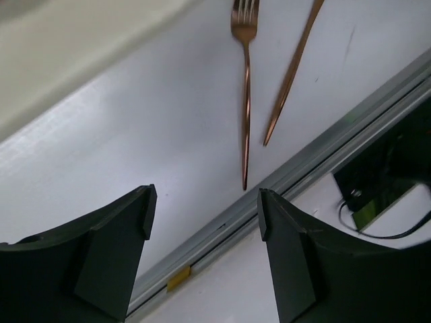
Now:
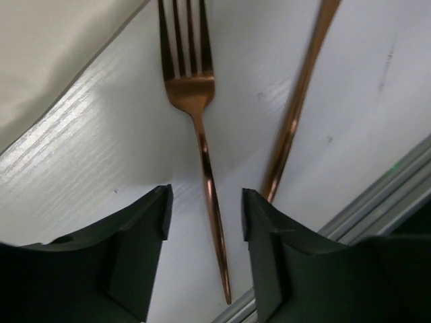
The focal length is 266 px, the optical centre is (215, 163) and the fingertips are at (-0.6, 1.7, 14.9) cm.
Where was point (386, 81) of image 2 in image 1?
[350, 48]
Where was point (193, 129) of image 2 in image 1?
[243, 55]
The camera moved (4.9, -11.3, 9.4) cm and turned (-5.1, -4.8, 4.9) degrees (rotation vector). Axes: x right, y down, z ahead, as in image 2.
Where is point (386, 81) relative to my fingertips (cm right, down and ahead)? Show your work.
In image 1: (350, 48)
Lens distortion: small
Corrected for the turn = (350, 48) rotated by (5.1, 4.8, -4.9) degrees = (374, -1)
Disparity in y = -1 − 81 = -82 px
Pixels from centre = -1 − 163 = -164 px
Depth = (focal length × move down − pixels from centre × move ahead) ÷ disparity = (266 × (-11.3) − (-164) × 9.4) ÷ (-82) = (-3005.8 − (-1541.6)) ÷ (-82) = -1464.2 ÷ (-82) = 17.9 cm
Right of the camera ≈ 11.7 cm
Down from the camera ≈ -5.7 cm
Offset = (right, down, depth) − fingertips = (11.7, -5.7, 17.9) − (-0.6, 1.7, 14.9) = (12.3, -7.4, 3.0) cm
Between the fingers? no
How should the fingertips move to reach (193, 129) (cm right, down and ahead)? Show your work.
In image 1: (243, 55)
Lens distortion: small
Corrected for the turn = (243, 55) rotated by (5.1, 4.8, -4.9) degrees = (257, 22)
Disparity in y = 22 − 129 = -107 px
Pixels from centre = 22 − 163 = -141 px
Depth = (focal length × move down − pixels from centre × move ahead) ÷ disparity = (266 × (-11.3) − (-141) × 9.4) ÷ (-107) = (-3005.8 − (-1325.4)) ÷ (-107) = -1680.4 ÷ (-107) = 15.7 cm
Right of the camera = (x − centre x) × depth ÷ focal length = (193 − 215) × 15.7 ÷ 266 = -1.3 cm
Down from the camera = (y − centre y) × depth ÷ focal length = (129 − 163) × 15.7 ÷ 266 = -2.0 cm
Offset = (right, down, depth) − fingertips = (-1.3, -2.0, 15.7) − (-0.6, 1.7, 14.9) = (-0.7, -3.7, 0.8) cm
Between the fingers? no
